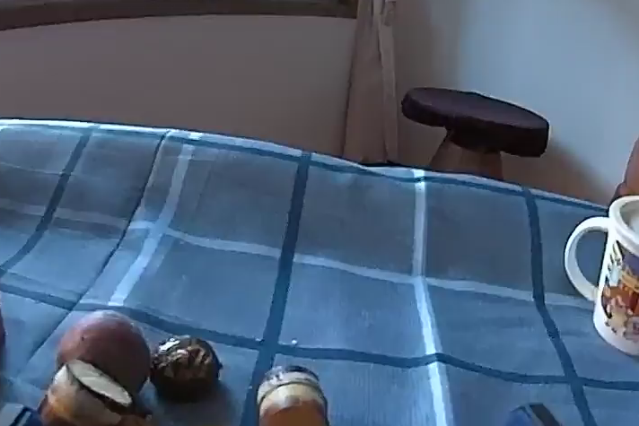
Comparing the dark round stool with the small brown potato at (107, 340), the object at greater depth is the dark round stool.
